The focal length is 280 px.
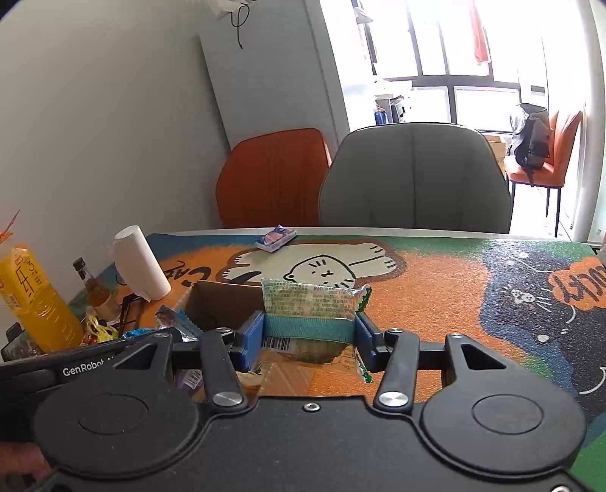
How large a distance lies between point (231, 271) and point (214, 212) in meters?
0.672

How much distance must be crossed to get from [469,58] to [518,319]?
3075mm

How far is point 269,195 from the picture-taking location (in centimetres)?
98.6

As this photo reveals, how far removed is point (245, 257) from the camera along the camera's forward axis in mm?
559

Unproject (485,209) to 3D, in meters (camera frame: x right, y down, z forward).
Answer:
(0.394, -0.093, 0.549)

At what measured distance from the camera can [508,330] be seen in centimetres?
28.0

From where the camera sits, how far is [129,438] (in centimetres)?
3.7

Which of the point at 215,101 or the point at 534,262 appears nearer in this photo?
the point at 534,262

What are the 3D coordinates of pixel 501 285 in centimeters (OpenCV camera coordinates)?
(27.9, 5.1, 34.5)

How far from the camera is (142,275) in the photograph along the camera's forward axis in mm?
461

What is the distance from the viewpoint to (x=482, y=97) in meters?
2.276

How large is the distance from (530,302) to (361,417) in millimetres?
387

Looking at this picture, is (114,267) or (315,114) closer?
(114,267)

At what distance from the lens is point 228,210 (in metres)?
1.009

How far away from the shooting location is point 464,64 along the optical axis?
215.3 centimetres

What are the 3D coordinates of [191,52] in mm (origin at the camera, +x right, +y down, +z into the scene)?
(-485, -801, 864)

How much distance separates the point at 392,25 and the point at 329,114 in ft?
8.105

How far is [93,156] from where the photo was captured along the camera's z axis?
631 mm

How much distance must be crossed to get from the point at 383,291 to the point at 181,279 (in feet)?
1.309

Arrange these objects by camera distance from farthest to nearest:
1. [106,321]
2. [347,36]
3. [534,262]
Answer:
[347,36] > [106,321] > [534,262]

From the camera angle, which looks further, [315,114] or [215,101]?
[215,101]

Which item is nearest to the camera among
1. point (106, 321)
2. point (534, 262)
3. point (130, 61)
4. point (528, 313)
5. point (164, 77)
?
point (528, 313)

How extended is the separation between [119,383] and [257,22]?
109.9cm
